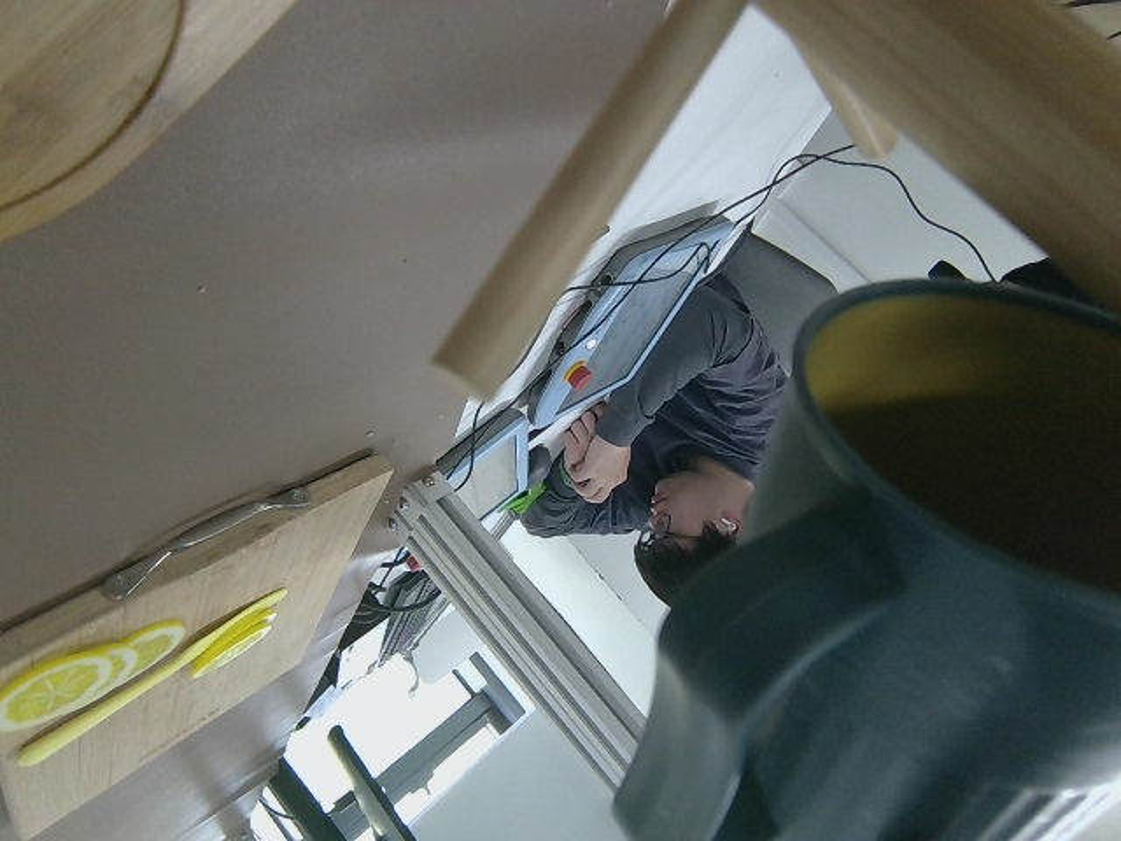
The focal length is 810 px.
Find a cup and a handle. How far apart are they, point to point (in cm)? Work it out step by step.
Cup: at (894, 670), depth ≈ 10.4 cm
Handle: at (796, 591), depth ≈ 9.9 cm
Gap across the image ≈ 1.8 cm
Depth gap = 10.4 - 9.9 = 0.5 cm
Straight-line distance = √(gap across the image² + depth gap²) = √(1.8² + 0.5²) = 1.9 cm
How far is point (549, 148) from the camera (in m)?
0.383
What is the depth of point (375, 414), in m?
0.481
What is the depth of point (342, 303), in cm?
36.4
